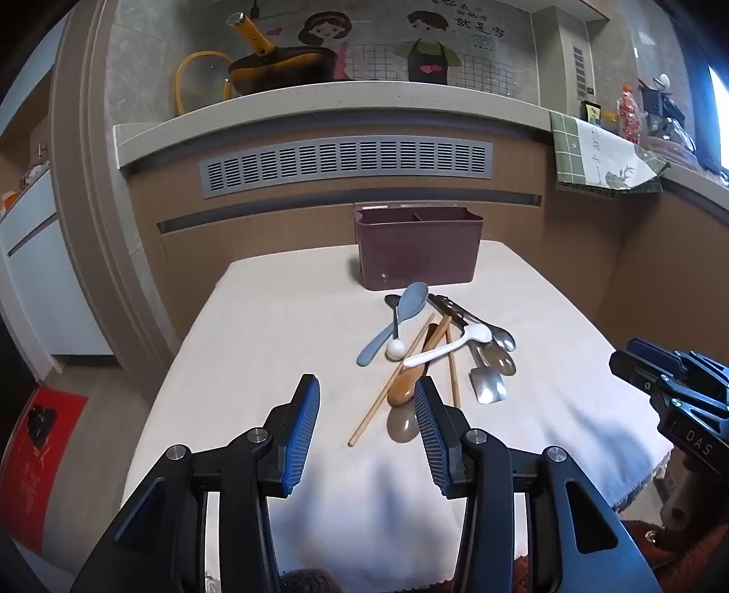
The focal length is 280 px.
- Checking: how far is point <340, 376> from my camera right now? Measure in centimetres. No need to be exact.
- That's 28 centimetres.
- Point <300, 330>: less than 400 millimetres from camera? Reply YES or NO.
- YES.
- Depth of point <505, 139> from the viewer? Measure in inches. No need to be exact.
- Close to 18 inches.
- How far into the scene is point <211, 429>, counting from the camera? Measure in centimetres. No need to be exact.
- Its depth is about 22 centimetres.
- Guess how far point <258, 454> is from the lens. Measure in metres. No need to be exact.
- About 0.07 metres from the camera.
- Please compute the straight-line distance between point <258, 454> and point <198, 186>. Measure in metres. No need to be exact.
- Straight line: 0.57 metres.
